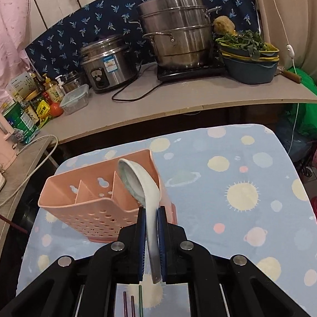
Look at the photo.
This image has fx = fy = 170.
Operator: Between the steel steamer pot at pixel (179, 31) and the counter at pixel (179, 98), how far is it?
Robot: 25.9 centimeters
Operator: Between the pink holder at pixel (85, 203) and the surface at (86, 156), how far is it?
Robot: 36.2 centimeters
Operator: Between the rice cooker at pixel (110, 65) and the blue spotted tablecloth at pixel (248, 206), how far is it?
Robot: 73.8 centimeters
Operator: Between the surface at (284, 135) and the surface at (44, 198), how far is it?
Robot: 97.4 centimeters
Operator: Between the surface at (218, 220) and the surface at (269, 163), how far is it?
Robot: 17.7 centimeters
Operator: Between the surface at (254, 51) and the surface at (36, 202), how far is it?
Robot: 98.4 centimeters
